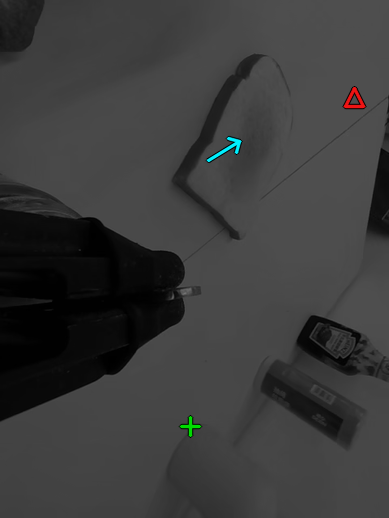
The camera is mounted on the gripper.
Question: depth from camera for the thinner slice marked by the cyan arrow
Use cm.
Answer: 27 cm.

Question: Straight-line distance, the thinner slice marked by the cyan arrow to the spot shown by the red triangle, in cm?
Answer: 28 cm.

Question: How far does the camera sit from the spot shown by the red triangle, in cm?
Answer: 44 cm.

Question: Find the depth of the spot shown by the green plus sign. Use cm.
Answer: 39 cm.

